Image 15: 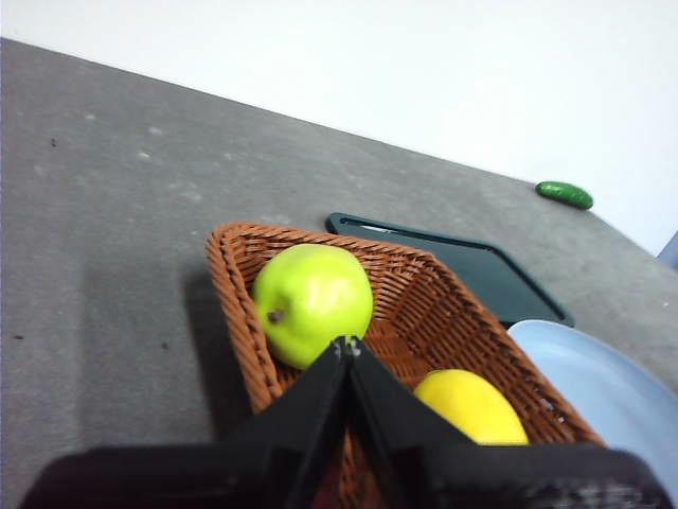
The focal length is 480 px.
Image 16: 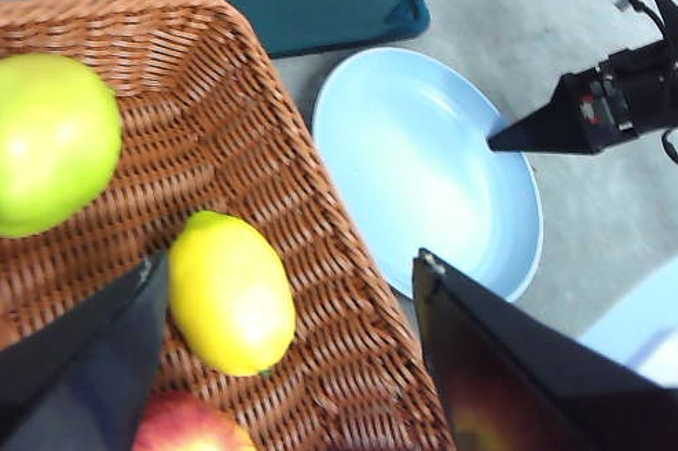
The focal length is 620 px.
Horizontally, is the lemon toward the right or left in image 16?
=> left
